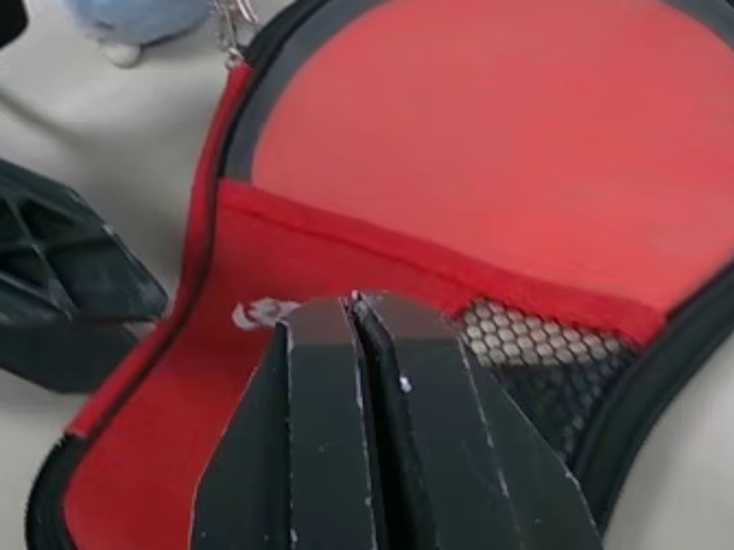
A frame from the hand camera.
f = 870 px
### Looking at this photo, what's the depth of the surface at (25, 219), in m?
It's about 0.155 meters away.

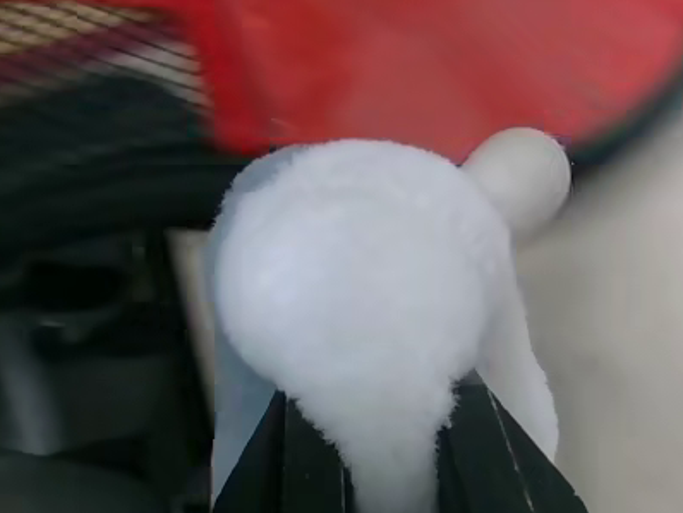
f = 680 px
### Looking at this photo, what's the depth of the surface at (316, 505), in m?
It's about 0.062 meters away.

